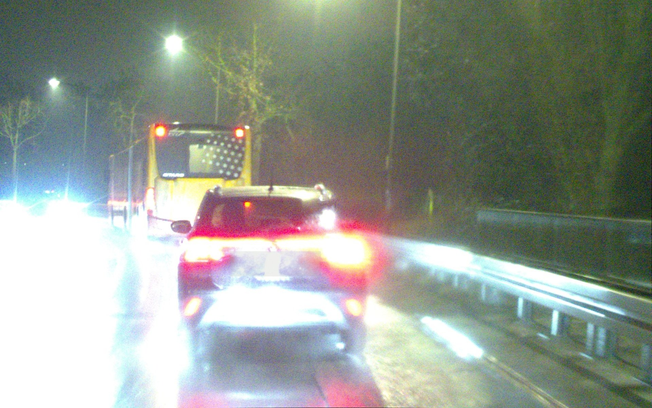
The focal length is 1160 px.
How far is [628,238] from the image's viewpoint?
1683 centimetres

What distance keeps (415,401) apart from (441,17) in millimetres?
17577

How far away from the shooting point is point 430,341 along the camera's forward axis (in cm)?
1148

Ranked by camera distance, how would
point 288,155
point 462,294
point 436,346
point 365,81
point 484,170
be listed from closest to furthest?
1. point 288,155
2. point 436,346
3. point 462,294
4. point 484,170
5. point 365,81

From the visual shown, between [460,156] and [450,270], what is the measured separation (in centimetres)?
1578

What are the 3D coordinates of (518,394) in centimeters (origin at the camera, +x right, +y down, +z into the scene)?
(143, 141, 851)

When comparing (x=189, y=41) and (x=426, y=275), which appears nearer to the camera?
(x=426, y=275)

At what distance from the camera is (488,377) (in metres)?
9.13

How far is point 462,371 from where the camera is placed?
9575mm

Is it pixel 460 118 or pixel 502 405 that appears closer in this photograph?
pixel 502 405

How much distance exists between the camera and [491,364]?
991 centimetres

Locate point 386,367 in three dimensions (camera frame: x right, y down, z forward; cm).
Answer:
(53, 142, 994)

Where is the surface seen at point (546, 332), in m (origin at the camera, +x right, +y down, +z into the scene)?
(2.14, 1.27, 11.19)

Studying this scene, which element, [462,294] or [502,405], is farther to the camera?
[462,294]

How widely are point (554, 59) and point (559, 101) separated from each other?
85 centimetres

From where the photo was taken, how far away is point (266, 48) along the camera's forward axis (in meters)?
40.7

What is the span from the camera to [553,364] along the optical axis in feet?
31.6

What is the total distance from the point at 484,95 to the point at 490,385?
22350mm

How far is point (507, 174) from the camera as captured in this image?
97.5 ft

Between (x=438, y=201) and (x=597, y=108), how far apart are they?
10.9 meters

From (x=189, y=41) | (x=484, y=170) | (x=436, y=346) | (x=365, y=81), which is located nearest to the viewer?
(x=436, y=346)

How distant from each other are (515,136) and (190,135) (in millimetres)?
8020

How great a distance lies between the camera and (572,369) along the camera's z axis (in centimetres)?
934
